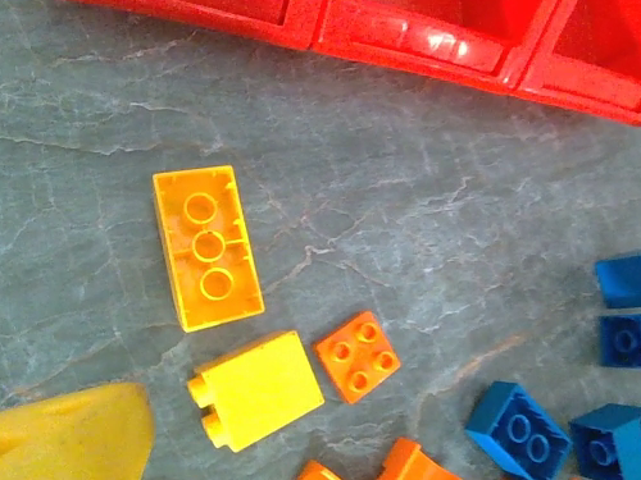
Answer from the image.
Considering only the image's vertical axis, the way the orange plate at (357, 355) lies from the yellow-orange brick at (208, 246) is down.
Which way the orange plate at (357, 355) moves to reach the yellow-orange brick at (208, 246), left or right in the image: left.
Relative to the orange plate at (357, 355), the yellow brick at (255, 391) is on the left in the image.
Considering only the image's vertical axis, the way the yellow brick at (255, 391) lies from the yellow-orange brick at (208, 246) is down.
